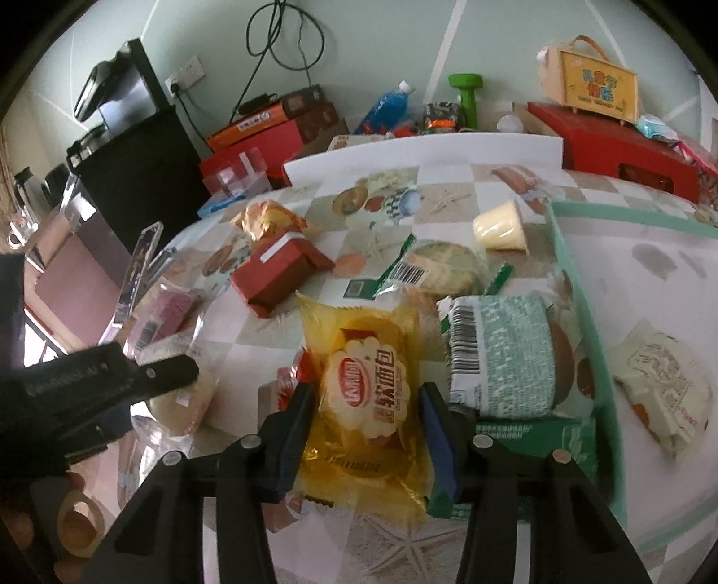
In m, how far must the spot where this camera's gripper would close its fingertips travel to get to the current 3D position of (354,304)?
0.07

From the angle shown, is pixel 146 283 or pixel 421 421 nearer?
pixel 421 421

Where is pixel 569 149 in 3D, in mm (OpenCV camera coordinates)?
(303, -246, 263)

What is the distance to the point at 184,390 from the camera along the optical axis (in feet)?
0.41

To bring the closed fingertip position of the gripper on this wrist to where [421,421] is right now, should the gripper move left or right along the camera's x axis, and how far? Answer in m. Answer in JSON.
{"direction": "right", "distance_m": 0.022}

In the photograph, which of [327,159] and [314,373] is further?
[327,159]

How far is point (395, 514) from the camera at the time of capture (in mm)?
102

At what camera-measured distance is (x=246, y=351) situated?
0.618 ft

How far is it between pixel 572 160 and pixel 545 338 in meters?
0.36

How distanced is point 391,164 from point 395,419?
0.33 m

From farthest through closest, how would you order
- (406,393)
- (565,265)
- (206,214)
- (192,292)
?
(206,214) → (192,292) → (565,265) → (406,393)

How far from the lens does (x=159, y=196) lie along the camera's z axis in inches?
17.83

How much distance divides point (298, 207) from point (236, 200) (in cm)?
22.7

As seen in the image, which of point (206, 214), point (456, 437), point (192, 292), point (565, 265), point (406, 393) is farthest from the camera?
point (206, 214)

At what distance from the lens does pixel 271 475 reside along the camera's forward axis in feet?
0.21

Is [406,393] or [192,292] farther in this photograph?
[192,292]

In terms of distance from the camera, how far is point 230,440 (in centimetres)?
14.5

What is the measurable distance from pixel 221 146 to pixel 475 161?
1.775 feet

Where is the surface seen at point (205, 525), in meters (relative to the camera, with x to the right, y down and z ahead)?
(-0.095, 0.126, 0.110)

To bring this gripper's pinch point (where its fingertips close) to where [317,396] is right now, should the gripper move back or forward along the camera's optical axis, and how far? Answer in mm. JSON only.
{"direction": "back", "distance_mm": 21}

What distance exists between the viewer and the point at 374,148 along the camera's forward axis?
319mm

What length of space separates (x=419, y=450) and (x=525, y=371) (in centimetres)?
5.4

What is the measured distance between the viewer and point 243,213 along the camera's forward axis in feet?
0.84

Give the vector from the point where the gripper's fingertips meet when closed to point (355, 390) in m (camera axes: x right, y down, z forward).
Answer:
(-0.004, -0.010, -0.032)

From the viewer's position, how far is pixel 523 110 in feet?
1.16

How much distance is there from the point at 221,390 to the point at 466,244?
211 mm

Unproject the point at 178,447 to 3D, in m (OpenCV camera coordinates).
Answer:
(-0.134, 0.094, 0.150)
